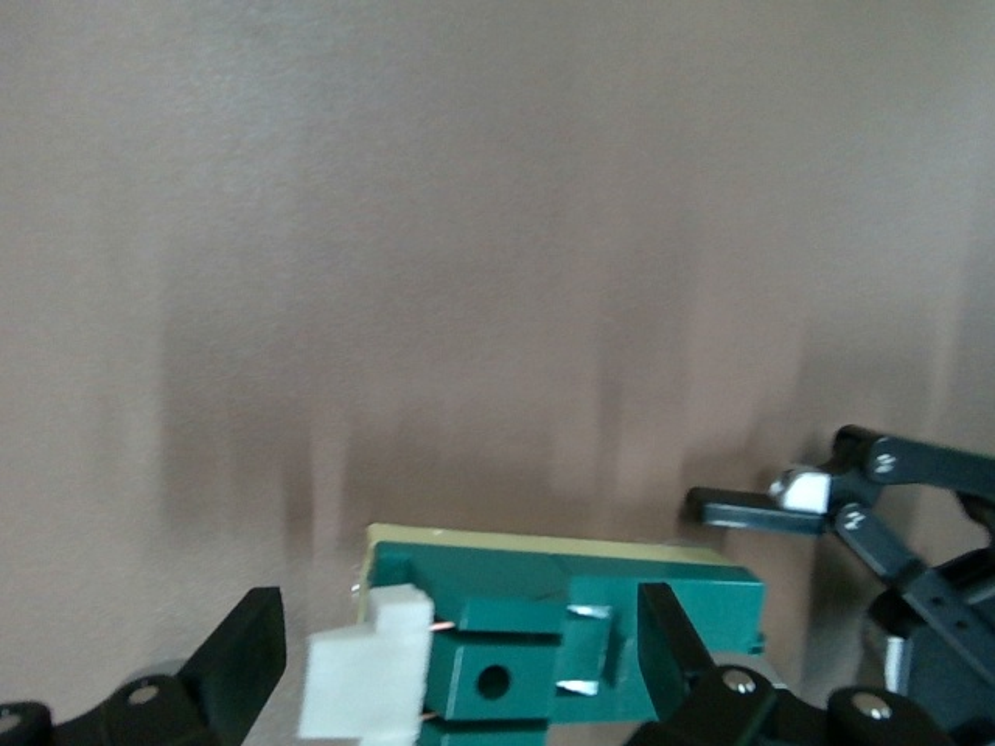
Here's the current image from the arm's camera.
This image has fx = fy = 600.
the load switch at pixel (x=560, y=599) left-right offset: right 25 millimetres
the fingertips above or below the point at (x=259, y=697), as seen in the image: above
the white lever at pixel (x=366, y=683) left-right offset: left 19 millimetres
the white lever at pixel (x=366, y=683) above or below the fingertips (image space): below
